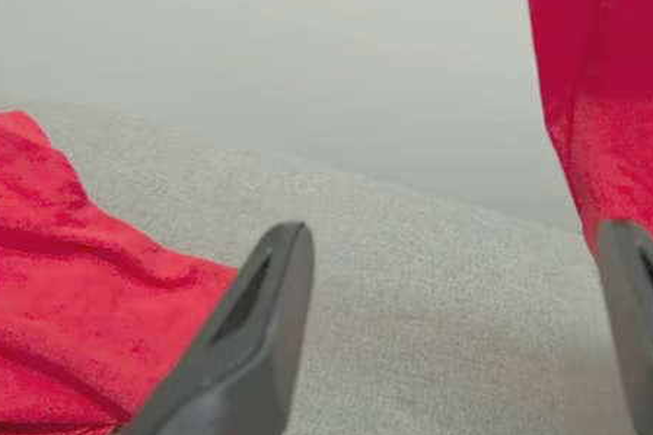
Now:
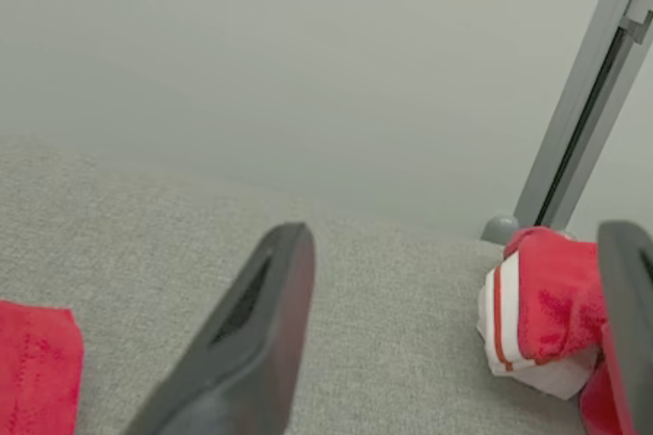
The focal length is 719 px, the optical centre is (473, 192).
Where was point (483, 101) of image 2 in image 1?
hidden
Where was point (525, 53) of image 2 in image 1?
hidden
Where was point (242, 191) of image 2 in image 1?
[376, 182]
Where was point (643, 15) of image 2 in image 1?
out of view
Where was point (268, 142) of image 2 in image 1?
[383, 142]
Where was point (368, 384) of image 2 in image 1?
[502, 355]
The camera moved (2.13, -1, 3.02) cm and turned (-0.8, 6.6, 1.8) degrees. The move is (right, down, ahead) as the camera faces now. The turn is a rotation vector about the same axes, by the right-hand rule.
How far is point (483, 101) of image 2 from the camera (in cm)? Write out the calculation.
In image 1: hidden, so can't triangulate
Depth by eye ≈ 74.8 cm
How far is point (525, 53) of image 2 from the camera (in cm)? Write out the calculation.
In image 1: hidden, so can't triangulate
Depth by eye ≈ 72.9 cm
